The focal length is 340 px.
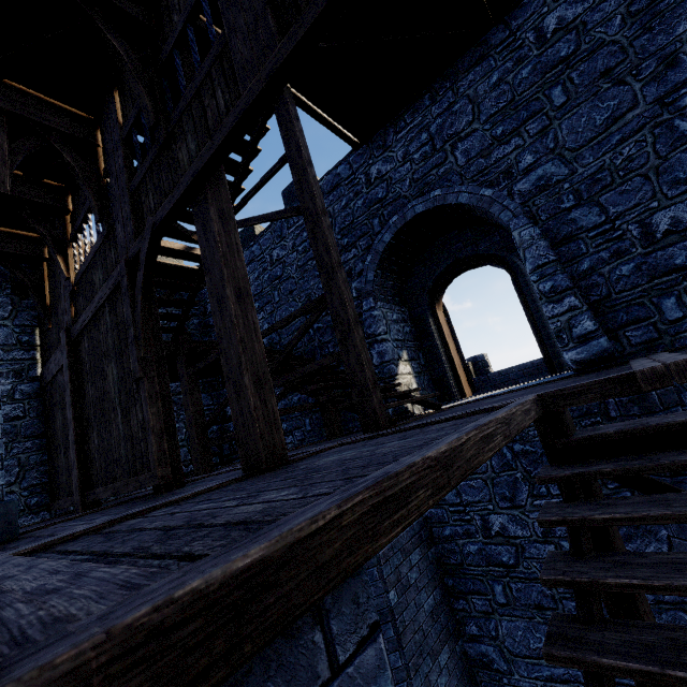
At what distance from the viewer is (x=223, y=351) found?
339 centimetres

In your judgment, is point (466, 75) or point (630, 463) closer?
point (630, 463)

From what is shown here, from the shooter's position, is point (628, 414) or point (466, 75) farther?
point (466, 75)

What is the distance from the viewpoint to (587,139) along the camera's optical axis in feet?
16.4

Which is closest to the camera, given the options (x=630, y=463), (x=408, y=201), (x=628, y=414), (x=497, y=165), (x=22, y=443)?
(x=630, y=463)

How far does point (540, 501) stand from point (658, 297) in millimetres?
3339

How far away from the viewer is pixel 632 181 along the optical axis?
4676 mm

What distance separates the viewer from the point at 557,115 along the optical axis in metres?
5.24

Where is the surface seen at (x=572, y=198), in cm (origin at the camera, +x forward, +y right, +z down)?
(511, 341, -216)

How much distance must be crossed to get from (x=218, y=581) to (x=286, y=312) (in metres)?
8.74

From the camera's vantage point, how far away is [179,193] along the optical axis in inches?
147

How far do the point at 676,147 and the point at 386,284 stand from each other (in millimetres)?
4780

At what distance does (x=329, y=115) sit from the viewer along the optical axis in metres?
6.72

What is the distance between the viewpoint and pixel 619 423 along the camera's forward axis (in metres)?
2.81

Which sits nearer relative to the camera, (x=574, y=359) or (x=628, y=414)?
(x=628, y=414)

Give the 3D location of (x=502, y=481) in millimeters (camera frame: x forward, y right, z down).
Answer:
(5672, 2632, 2278)

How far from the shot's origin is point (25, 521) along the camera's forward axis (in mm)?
6930

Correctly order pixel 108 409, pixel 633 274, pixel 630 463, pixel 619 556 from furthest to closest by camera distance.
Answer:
pixel 108 409
pixel 633 274
pixel 630 463
pixel 619 556

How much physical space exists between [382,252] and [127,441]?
5.52m

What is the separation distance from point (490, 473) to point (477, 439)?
4.94m

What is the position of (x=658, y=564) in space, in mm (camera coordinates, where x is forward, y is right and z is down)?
(1876, 1721, 1205)

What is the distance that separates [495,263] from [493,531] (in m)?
5.06

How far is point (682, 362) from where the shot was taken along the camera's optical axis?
2.26 metres
